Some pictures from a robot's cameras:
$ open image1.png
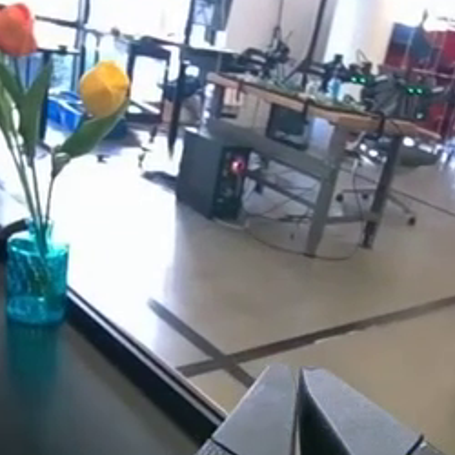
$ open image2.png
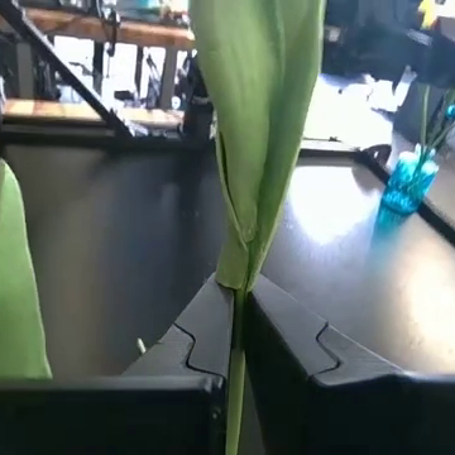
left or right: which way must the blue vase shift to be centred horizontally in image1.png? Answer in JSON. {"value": "right"}
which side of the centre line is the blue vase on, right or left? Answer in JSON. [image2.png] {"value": "right"}
